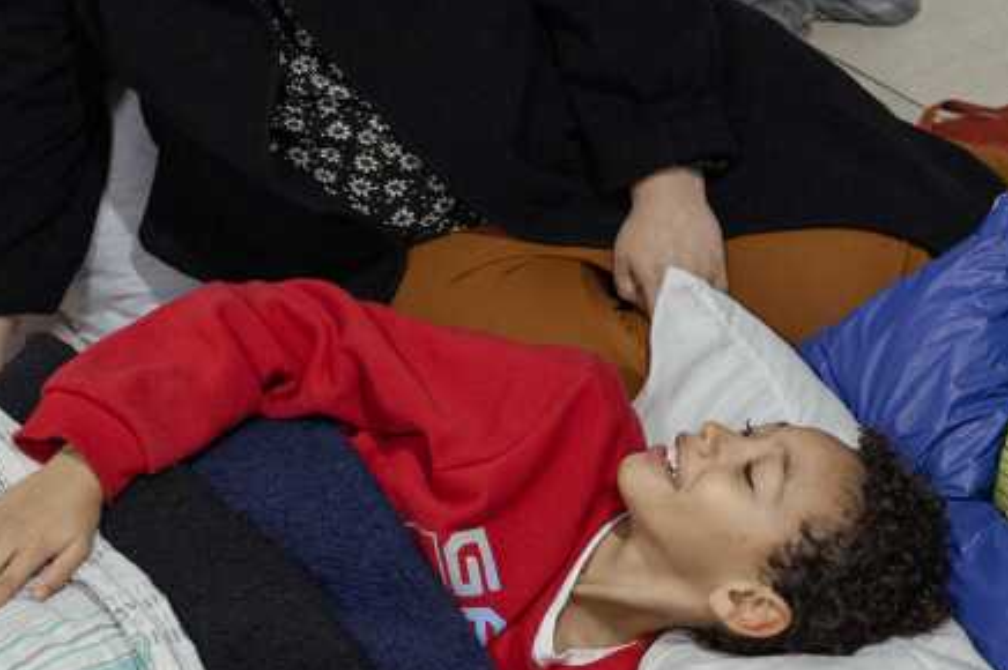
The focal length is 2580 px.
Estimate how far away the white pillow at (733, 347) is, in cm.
217.0
